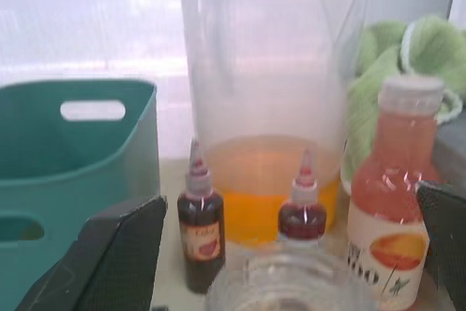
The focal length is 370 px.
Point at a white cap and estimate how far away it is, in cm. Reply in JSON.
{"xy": [406, 94], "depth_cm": 23.0}
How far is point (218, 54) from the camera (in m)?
0.32
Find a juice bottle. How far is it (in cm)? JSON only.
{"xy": [385, 226], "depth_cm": 25.4}
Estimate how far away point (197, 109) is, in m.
0.36
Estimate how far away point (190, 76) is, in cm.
35.7
